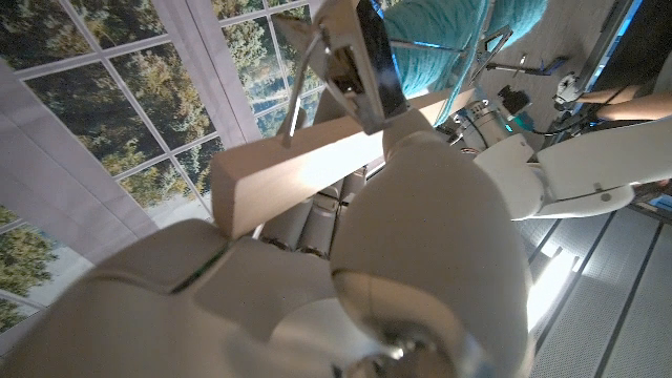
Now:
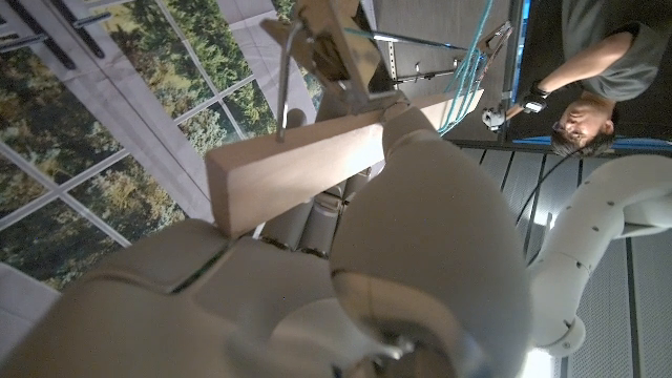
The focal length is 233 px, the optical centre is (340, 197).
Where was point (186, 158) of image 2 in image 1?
[222, 65]
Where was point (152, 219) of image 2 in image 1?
[179, 115]
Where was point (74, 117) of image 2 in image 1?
out of view
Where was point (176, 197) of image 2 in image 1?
[205, 101]
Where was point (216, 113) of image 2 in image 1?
[261, 29]
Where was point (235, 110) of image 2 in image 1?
[280, 32]
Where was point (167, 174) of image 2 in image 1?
[201, 75]
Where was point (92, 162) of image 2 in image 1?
[136, 37]
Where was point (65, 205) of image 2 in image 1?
[105, 71]
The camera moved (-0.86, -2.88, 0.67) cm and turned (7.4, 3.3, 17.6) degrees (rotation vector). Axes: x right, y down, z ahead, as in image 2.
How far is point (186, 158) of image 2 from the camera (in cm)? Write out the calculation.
Match in image 1: (222, 65)
Lens distortion: small, but non-square pixels can throw off triangulation
Depth ≈ 54.0 cm
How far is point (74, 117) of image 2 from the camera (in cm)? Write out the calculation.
Match in image 1: out of view, so can't triangulate
Depth ≈ 40.2 cm
